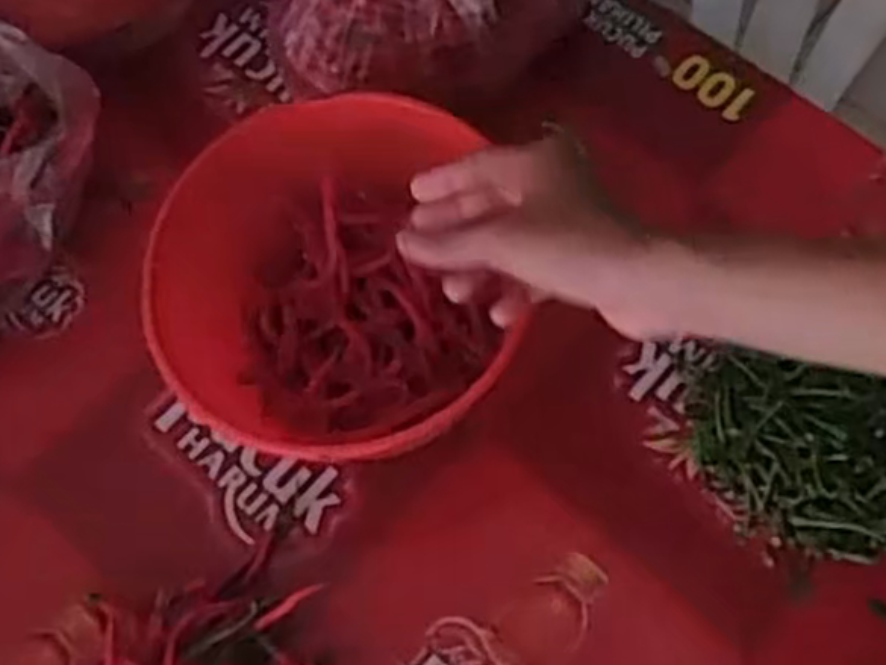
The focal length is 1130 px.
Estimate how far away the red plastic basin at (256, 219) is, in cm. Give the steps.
Endpoints: (141, 316), (528, 316)
Actual size ≈ 25.1 cm
Apparent size = 528 - 141 = 387 px
Depth = focal length × actual size / apparent size = 1130 × 25.1 / 387 = 73.3 cm
